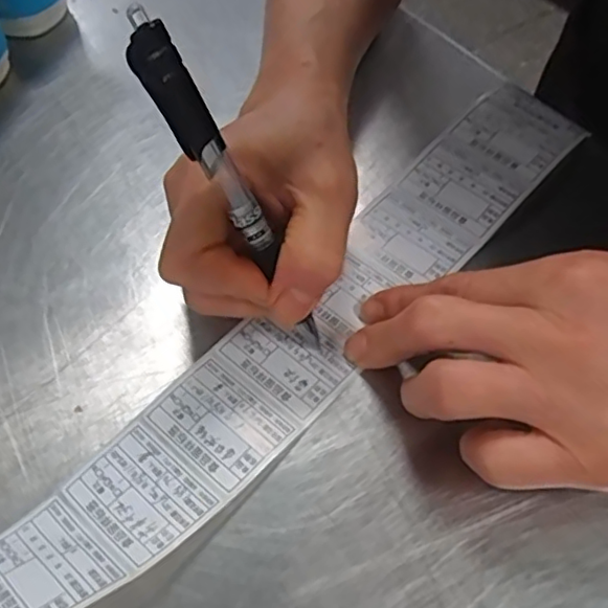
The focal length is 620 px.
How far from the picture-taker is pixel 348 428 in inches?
9.67

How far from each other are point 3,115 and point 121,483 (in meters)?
0.234

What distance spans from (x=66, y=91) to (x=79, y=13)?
0.086m

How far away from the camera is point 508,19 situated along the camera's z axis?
1804 millimetres

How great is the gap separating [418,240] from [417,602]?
0.154 metres

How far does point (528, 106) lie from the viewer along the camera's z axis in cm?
34.8

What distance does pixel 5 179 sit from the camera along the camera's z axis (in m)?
0.309

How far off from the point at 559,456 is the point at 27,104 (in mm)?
317

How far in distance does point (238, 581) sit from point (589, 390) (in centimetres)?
12.9

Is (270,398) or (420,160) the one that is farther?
(420,160)

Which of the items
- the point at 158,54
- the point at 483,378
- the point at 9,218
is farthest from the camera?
the point at 9,218

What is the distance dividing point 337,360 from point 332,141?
88 mm

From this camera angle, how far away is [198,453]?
23.4 centimetres

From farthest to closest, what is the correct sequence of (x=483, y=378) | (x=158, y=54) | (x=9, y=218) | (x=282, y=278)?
(x=9, y=218) > (x=282, y=278) > (x=483, y=378) > (x=158, y=54)

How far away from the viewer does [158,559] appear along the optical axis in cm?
20.2

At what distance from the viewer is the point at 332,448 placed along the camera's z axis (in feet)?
0.792

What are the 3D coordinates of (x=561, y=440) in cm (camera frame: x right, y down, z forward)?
(7.8, 4.2, 20.5)

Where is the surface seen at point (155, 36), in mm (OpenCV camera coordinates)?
(-45, -80, 184)

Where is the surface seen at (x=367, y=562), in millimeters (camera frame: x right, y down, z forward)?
(21, 89, 220)

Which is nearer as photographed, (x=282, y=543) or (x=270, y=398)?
(x=282, y=543)

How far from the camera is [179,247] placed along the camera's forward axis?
0.690 ft

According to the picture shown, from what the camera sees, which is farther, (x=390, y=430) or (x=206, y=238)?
(x=390, y=430)

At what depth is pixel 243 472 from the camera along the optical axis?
22.9 centimetres
